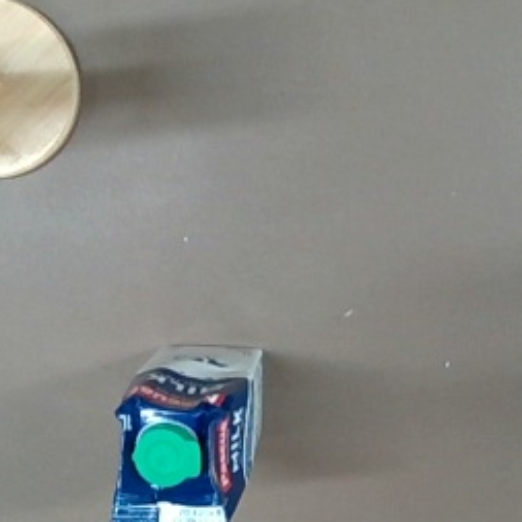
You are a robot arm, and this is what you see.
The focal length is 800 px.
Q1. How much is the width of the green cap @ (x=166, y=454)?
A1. 3.4 cm

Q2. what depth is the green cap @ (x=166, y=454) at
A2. 40.3 cm

